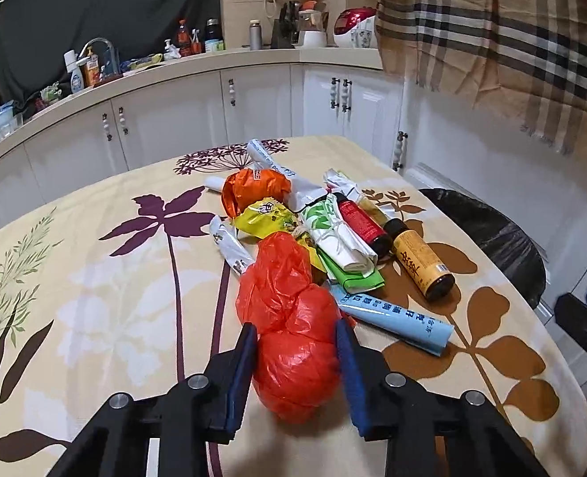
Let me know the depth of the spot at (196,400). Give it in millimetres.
~65 mm
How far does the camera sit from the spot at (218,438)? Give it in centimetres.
~5.9 cm
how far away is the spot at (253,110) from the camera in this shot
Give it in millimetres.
~1051 mm
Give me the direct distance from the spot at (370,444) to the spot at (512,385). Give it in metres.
~0.099 m
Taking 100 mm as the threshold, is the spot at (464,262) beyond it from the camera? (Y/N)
Y
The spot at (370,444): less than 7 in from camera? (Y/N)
Y
